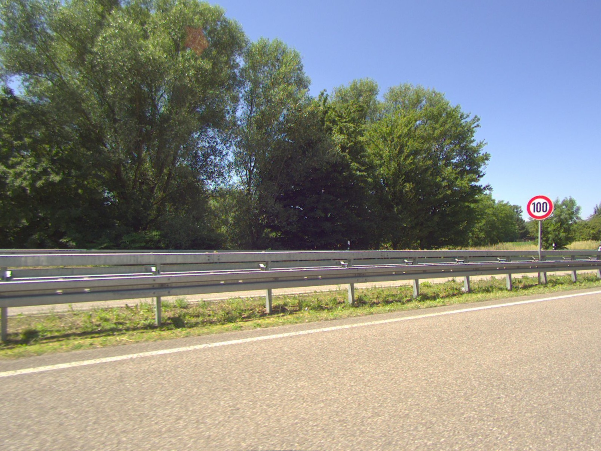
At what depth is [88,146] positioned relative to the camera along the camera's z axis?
2221cm

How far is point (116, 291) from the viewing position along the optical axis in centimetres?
517

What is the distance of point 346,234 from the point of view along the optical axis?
1137 inches

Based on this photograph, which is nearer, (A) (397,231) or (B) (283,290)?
(B) (283,290)

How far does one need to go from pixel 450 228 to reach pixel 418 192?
13.5 ft

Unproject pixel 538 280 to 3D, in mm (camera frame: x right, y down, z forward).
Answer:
(7193, 1592, 11553)

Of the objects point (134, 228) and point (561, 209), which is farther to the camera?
point (561, 209)

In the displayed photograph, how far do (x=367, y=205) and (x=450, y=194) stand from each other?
7644 millimetres

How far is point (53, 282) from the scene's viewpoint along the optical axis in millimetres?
4775

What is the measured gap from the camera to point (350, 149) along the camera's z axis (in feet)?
90.3

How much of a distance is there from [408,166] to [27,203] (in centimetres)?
2665

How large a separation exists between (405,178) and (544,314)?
94.4ft

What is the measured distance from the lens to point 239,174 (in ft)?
78.4

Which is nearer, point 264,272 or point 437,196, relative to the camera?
point 264,272

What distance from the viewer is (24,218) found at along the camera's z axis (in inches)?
669

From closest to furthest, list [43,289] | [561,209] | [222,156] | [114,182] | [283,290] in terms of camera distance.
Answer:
[43,289] → [283,290] → [114,182] → [222,156] → [561,209]

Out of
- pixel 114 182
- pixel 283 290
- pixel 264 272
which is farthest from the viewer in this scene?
pixel 114 182

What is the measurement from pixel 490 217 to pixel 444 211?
54.5 m

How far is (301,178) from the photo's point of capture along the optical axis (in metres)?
26.5

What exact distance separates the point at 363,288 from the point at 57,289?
248 inches

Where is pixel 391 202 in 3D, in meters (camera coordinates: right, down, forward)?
(8.53, -2.04, 34.99)

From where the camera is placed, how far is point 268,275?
6624mm

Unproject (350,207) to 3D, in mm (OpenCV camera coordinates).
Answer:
(4271, -1477, 32005)
